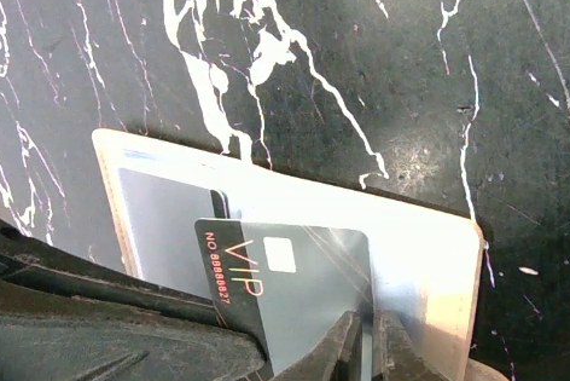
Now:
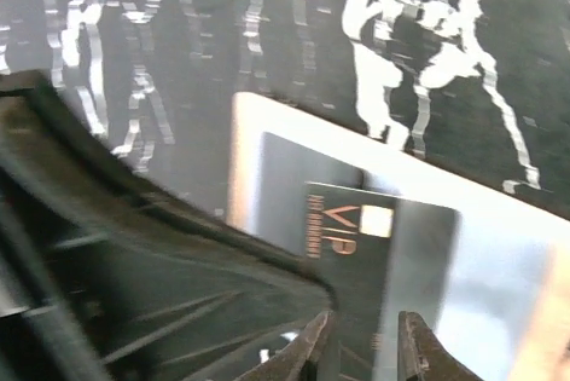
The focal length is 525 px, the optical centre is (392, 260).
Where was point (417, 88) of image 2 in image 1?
[250, 89]
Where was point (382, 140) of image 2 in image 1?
[234, 155]
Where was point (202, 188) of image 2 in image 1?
[100, 239]
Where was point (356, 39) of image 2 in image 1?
[178, 46]
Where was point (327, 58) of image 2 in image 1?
[163, 75]
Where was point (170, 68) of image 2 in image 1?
[41, 117]
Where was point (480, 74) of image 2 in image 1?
[297, 57]
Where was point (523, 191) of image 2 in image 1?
[375, 184]
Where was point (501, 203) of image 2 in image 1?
[359, 202]
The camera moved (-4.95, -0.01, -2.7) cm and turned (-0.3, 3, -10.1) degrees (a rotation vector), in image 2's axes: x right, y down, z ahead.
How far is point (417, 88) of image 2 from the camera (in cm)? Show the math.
Match in image 1: (250, 89)
Lens distortion: small
Corrected for the turn = (250, 89) rotated by (0.3, -3, 10.1) degrees = (253, 58)
Parallax in x = 253 - 417 = -164 px
Pixels from centre = 253 - 392 = -139 px
Depth = (focal length * move right - pixels from centre * move ahead) / parallax = (525 * (-4.95) - (-139) * (-2.7)) / (-164) = (-2598.75 - 375.3) / (-164) = -2974.05 / (-164) = 18.1 cm
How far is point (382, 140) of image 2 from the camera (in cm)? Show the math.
Match in image 1: (234, 155)
Lens distortion: small
Corrected for the turn = (234, 155) rotated by (0.3, -3, 10.1) degrees = (225, 121)
Parallax in x = 225 - 382 = -157 px
Pixels from centre = 225 - 392 = -167 px
Depth = (focal length * move right - pixels from centre * move ahead) / parallax = (525 * (-4.95) - (-167) * (-2.7)) / (-157) = (-2598.75 - 450.9) / (-157) = -3049.65 / (-157) = 19.4 cm
